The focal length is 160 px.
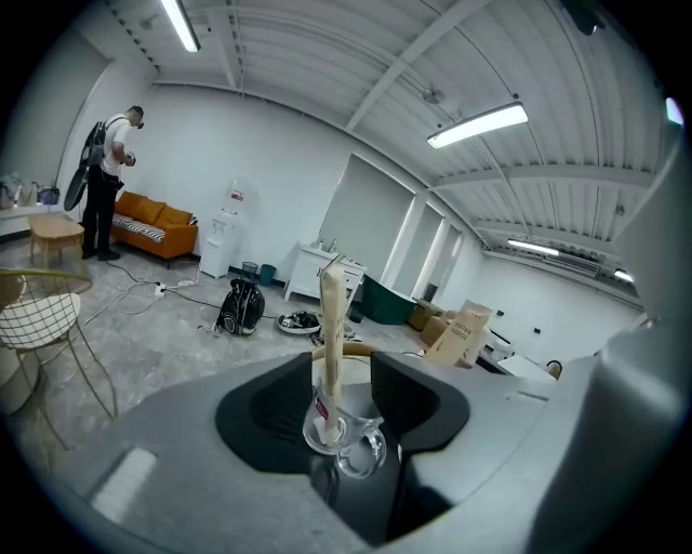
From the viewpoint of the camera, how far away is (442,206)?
331.3 cm

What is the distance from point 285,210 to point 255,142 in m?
1.196

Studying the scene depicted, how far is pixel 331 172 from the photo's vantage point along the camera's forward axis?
240.4 cm

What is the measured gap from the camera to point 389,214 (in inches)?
119.46

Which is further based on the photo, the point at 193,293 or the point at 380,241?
the point at 380,241

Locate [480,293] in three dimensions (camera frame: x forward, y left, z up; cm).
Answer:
(410.4, -410.4, -57.7)

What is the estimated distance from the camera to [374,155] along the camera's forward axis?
2.535 metres

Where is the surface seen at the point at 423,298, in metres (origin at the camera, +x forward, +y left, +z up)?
(4.042, -2.061, -0.616)

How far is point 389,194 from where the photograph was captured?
2.915 meters

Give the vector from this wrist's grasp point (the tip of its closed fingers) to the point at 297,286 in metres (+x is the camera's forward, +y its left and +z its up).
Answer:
(2.104, 0.663, -0.106)

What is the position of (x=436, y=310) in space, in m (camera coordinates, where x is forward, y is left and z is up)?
(2.967, -1.813, -0.702)

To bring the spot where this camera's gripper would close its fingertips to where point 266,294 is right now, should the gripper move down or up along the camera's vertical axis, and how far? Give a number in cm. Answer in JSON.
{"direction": "down", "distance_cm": 22.3}

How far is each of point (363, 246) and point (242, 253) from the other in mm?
2087

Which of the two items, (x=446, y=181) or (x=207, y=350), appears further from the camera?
(x=446, y=181)

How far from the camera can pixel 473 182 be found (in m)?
2.008

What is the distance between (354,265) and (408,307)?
1.405 metres

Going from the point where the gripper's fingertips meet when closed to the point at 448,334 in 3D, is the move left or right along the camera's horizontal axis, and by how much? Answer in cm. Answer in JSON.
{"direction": "right", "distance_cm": 16.1}

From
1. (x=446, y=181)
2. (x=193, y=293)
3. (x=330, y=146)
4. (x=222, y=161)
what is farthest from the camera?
(x=446, y=181)

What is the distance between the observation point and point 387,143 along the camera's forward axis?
228.1 centimetres

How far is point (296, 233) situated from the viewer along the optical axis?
248.8cm

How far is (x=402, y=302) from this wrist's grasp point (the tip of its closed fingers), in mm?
2921

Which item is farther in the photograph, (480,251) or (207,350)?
(480,251)

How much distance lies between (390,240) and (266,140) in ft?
9.273

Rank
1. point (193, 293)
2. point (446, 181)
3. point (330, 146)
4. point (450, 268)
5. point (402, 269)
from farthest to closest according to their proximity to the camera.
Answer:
point (450, 268), point (402, 269), point (446, 181), point (330, 146), point (193, 293)

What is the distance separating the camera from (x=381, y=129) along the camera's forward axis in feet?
6.636

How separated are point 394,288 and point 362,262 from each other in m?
1.016

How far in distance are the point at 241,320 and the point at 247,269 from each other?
1.269 metres
